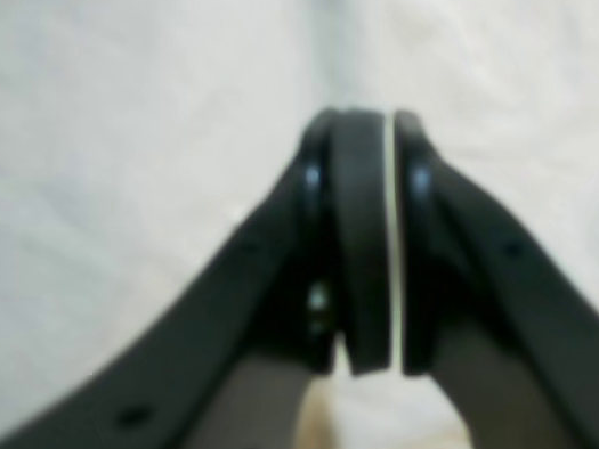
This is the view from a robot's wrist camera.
Report the depth value at the spot at pixel [275, 284]. (Unit: mm)
I'd estimate 84 mm.

Report the depth value at the spot at pixel [431, 359]. (Unit: mm)
I'd estimate 104 mm.

Report the depth value at the spot at pixel [396, 86]. (Unit: mm)
I'd estimate 199 mm.

Report the depth value at the spot at pixel [419, 11]. (Unit: mm)
I'd estimate 201 mm.

Report the depth value at the spot at pixel [557, 108]. (Unit: mm)
I'd estimate 213 mm.

Report the depth value at the spot at pixel [316, 46]. (Unit: mm)
I'd estimate 195 mm.

How far from the camera would you say the spot at pixel [472, 115] is? (Unit: mm)
206 mm, roughly.

Distance, the spot at pixel [316, 46] to the spot at pixel [431, 359]? (Unit: mm)
I'd say 121 mm.

